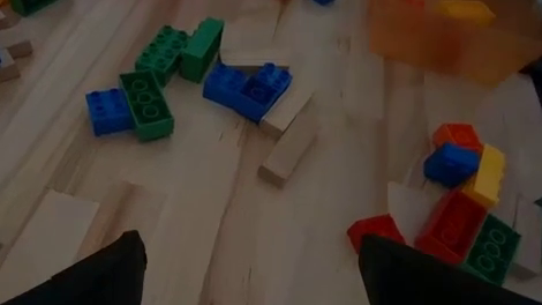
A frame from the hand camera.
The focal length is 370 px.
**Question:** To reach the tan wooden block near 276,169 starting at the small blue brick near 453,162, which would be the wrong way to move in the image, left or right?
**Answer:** Right.

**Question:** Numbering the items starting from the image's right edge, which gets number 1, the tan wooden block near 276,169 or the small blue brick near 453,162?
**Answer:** The small blue brick.

